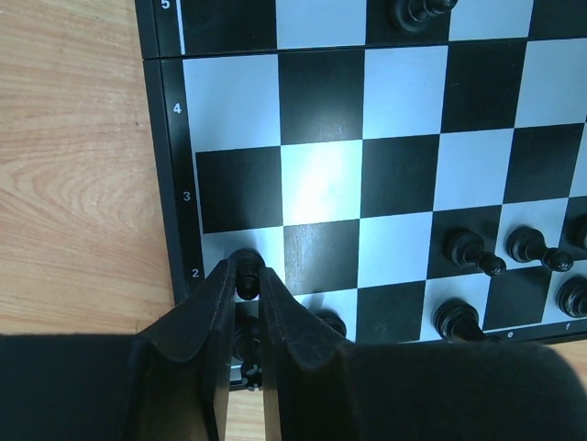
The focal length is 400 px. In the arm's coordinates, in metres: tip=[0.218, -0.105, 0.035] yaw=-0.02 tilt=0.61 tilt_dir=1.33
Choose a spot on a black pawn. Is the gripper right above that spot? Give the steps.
Black pawn: at (525, 243)
Spot straight below the gripper: (243, 268)
Offset right in the image ≈ 0.121 m
Offset up in the image ≈ 0.006 m
Image right, in the arm's axes = (cos(yaw), sin(yaw)) = (cos(-0.02), sin(-0.02)) = (1.000, -0.020)
Image up, in the arm's axes = (-sin(yaw), cos(yaw)) = (0.020, 1.000)
Move = offset right * image right + offset up * image up = 0.121 * (1.000, -0.020) + 0.006 * (0.020, 1.000) = (0.121, 0.004) m
Target = tip + move = (0.218, -0.105) + (0.121, 0.004) = (0.339, -0.101) m
Length of the move = sqrt(0.121^2 + 0.004^2) = 0.121 m
Lined up (within 0.02 m)? 0.121 >= 0.02, so no
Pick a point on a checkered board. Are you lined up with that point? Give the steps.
Checkered board: at (355, 137)
Spot straight below the gripper: (243, 268)
Offset right in the image ≈ 0.042 m
Offset up in the image ≈ 0.050 m
Image right, in the arm's axes = (cos(yaw), sin(yaw)) = (cos(-0.02), sin(-0.02)) = (1.000, -0.020)
Image up, in the arm's axes = (-sin(yaw), cos(yaw)) = (0.020, 1.000)
Move = offset right * image right + offset up * image up = 0.042 * (1.000, -0.020) + 0.050 * (0.020, 1.000) = (0.043, 0.049) m
Target = tip + move = (0.218, -0.105) + (0.043, 0.049) = (0.261, -0.056) m
Length of the move = sqrt(0.043^2 + 0.049^2) = 0.065 m
Lined up (within 0.02 m)? 0.065 >= 0.02, so no
